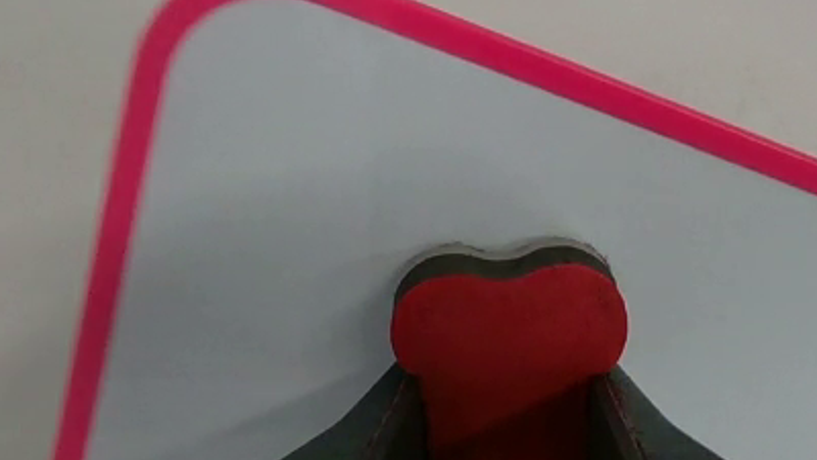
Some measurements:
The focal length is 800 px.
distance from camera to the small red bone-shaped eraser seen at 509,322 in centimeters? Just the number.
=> 13.2
